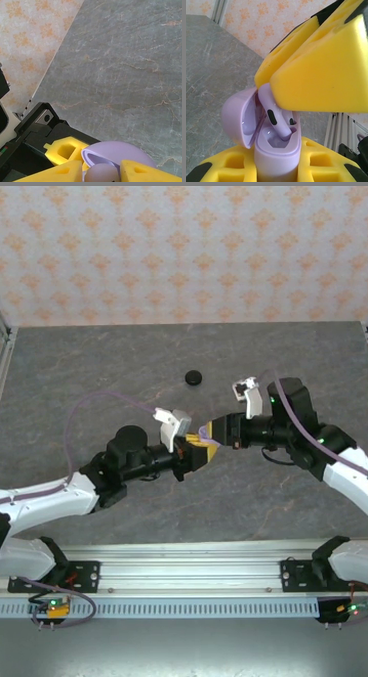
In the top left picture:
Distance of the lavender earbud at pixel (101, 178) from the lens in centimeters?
Around 8.7 centimetres

